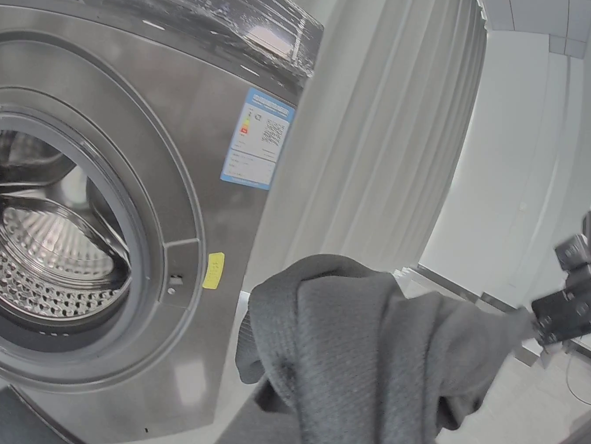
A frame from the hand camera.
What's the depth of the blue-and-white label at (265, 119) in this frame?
25.5 centimeters
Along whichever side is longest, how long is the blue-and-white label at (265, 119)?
11.0 centimeters
